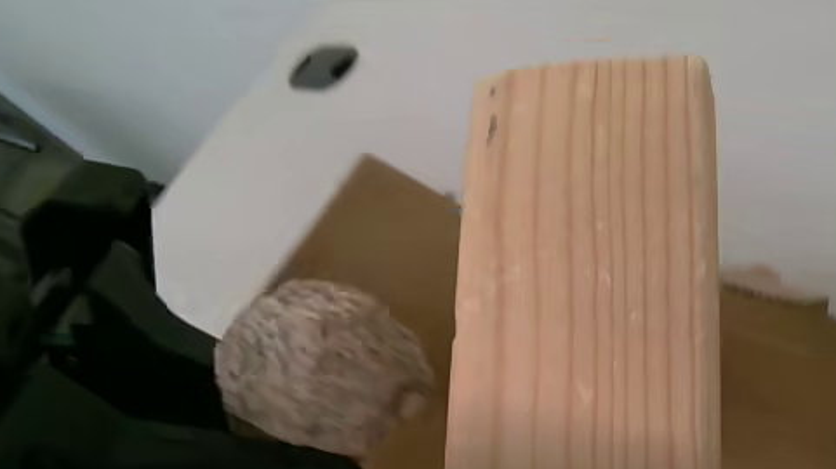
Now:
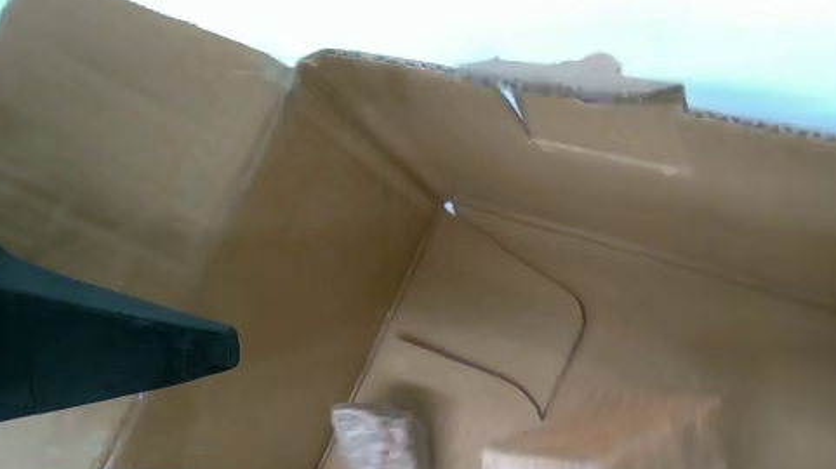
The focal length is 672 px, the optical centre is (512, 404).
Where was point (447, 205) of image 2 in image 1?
hidden
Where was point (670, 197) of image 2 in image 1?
[793, 366]
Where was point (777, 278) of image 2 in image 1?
out of view
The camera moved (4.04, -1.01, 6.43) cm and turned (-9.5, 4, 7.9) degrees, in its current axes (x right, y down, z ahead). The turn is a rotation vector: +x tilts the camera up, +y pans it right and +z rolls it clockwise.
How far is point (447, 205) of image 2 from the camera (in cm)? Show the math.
Match in image 1: hidden, so can't triangulate
Estimated depth ≈ 32.5 cm
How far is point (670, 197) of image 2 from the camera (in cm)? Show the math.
Match in image 1: (793, 366)
Lens distortion: small
Corrected for the turn = (793, 366) rotated by (9.5, -4, -7.9) degrees = (731, 219)
Parallax in x = 731 - 670 = 61 px
Pixels from centre = 731 - 512 = 219 px
Depth = (focal length * move right - pixels from centre * move ahead) / parallax = (672 * 4.04 - 219 * 6.43) / 61 = (2714.88 - 1408.17) / 61 = 1306.71 / 61 = 21.4 cm
